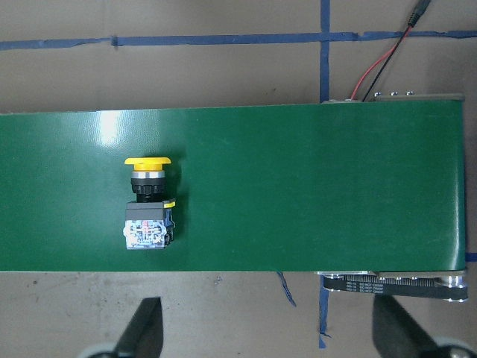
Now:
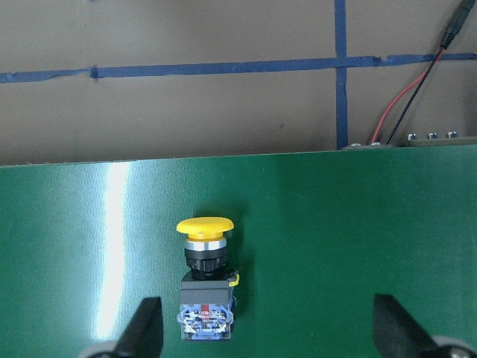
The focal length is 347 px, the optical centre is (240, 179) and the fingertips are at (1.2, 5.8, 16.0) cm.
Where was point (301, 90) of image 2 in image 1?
[290, 59]
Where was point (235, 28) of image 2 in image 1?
[236, 6]
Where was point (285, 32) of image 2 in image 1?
[278, 10]
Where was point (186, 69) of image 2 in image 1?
[194, 40]
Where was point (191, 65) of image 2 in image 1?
[198, 36]
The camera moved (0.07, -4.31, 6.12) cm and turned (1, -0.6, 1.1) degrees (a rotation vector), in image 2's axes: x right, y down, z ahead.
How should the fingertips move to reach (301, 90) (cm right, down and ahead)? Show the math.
Match in image 1: (290, 59)
Lens distortion: small
Without the rotation = (290, 59) rotated by (-1, 0.6, -1.1) degrees = (291, 65)
Shift in y = 65 - 90 = -25 px
Pixels from centre = 65 - 179 = -114 px
Depth = (focal length * move down - pixels from centre * move ahead) / shift = (347 * (-4.31) - (-114) * 6.12) / (-25) = (-1495.57 - (-697.68)) / (-25) = -797.89 / (-25) = 31.9 cm
Right of the camera = (x - centre x) * depth / focal length = (301 - 240) * 31.9 / 347 = 5.6 cm
Down from the camera = (y - centre y) * depth / focal length = (90 - 179) * 31.9 / 347 = -8.2 cm
Offset = (right, down, depth) - fingertips = (5.6, -8.2, 31.9) - (1.2, 5.8, 16.0) = (4.4, -14.0, 15.9) cm
Would closing now pinch that exact spot? no
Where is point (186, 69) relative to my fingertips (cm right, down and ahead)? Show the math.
Match in image 1: (194, 40)
Lens distortion: small
Without the rotation = (194, 40) rotated by (-1, 0.6, -1.1) degrees = (195, 48)
Shift in y = 48 - 69 = -21 px
Pixels from centre = 48 - 179 = -131 px
Depth = (focal length * move down - pixels from centre * move ahead) / shift = (347 * (-4.31) - (-131) * 6.12) / (-21) = (-1495.57 - (-801.72)) / (-21) = -693.85 / (-21) = 33.0 cm
Right of the camera = (x - centre x) * depth / focal length = (186 - 240) * 33.0 / 347 = -5.1 cm
Down from the camera = (y - centre y) * depth / focal length = (69 - 179) * 33.0 / 347 = -10.5 cm
Offset = (right, down, depth) - fingertips = (-5.1, -10.5, 33.0) - (1.2, 5.8, 16.0) = (-6.3, -16.3, 17.0) cm
Would closing now pinch that exact spot? no
